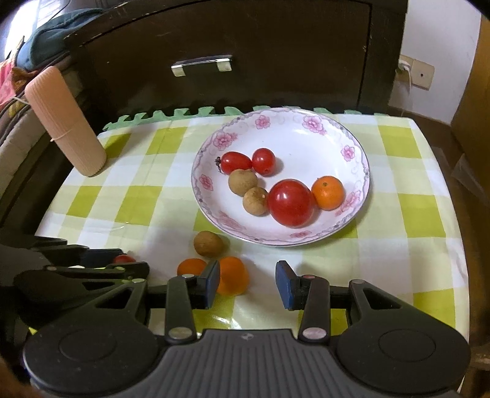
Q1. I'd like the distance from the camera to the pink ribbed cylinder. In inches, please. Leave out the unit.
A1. 8.6

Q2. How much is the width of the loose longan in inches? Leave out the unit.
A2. 1.2

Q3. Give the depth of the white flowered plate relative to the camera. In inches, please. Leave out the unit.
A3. 10.5

